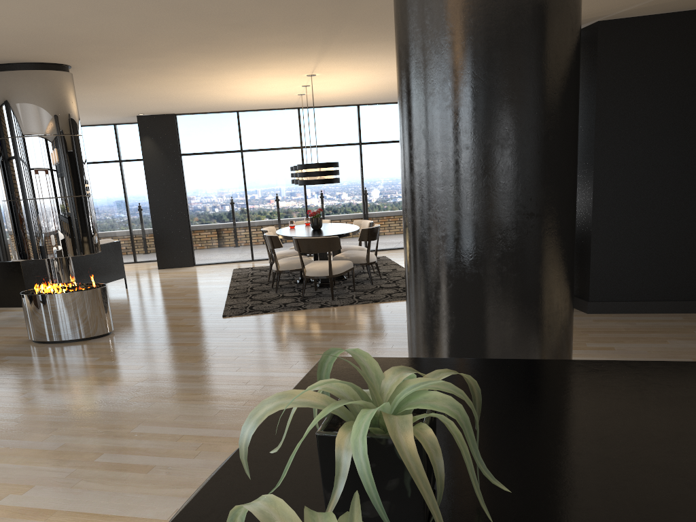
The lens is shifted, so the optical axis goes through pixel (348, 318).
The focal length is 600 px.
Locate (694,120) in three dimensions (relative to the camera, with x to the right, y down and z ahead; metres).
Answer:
(3.15, -1.80, 5.45)

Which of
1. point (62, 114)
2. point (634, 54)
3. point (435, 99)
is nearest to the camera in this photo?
point (435, 99)

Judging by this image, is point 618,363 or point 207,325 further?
point 207,325

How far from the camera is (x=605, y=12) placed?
5.15m

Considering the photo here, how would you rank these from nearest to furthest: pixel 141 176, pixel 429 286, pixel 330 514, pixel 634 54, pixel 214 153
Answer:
pixel 330 514
pixel 429 286
pixel 634 54
pixel 214 153
pixel 141 176

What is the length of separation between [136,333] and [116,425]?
2.62m

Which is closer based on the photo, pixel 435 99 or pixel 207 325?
pixel 435 99

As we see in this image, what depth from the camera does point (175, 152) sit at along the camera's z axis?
10.8 metres

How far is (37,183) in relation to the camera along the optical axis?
587 centimetres

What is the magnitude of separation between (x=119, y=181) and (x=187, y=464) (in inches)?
392

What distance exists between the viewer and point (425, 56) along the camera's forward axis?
2281 mm

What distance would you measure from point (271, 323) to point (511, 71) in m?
4.60

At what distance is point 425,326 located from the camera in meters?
2.56

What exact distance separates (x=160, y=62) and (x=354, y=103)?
5.45 metres

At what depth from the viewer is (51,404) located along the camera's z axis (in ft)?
14.8

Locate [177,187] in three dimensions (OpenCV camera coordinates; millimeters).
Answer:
(-3103, -2370, 10891)

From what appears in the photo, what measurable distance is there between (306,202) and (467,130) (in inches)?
363

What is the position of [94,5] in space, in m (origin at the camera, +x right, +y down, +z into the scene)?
(-1.69, -2.09, 4.01)

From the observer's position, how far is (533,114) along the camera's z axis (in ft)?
7.72

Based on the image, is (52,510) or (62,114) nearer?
(52,510)

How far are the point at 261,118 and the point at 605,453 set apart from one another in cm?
1082

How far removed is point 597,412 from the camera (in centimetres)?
117

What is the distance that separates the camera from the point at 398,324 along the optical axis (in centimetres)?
615
